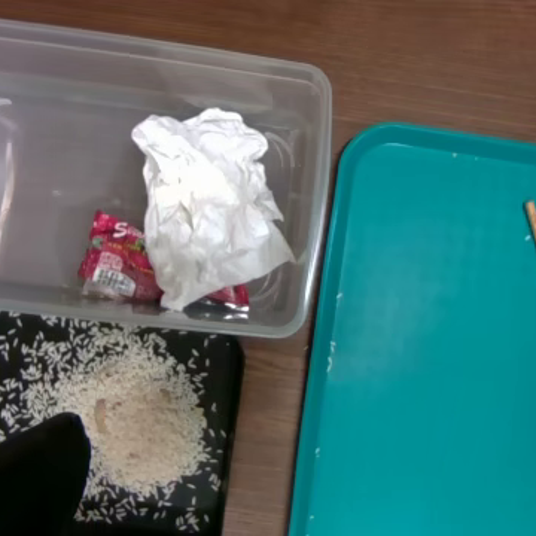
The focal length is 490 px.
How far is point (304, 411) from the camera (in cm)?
40.7
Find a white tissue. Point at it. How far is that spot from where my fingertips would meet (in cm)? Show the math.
Where the fingertips would meet: pixel (317, 441), depth ≈ 9.5 cm
White tissue: pixel (216, 244), depth ≈ 37.5 cm
Forward = object depth − fingertip depth = 37.5 − 9.5 = 28.0 cm
Right of the fingertips ≈ -8.1 cm
Down from the fingertips ≈ -5.3 cm
Distance = √(forward² + right² + down²) = √(28.0² + (-8.1)² + (-5.3)²) = 29.6 cm
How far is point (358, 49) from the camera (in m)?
0.436
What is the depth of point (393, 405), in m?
0.417
